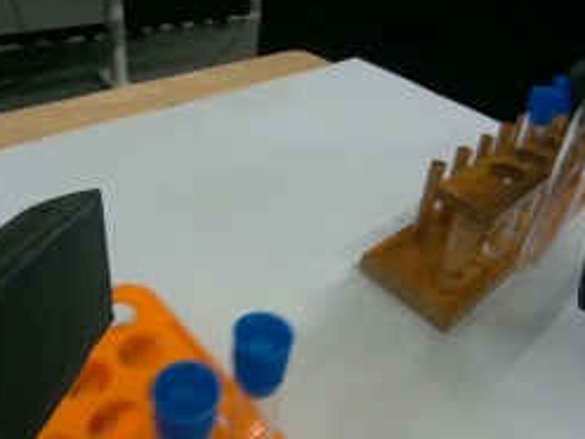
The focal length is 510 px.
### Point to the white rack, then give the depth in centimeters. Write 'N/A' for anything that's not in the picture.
N/A

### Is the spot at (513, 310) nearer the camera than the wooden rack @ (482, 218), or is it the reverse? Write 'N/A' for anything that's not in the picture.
wooden rack @ (482, 218)

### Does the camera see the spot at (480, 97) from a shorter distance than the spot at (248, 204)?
no

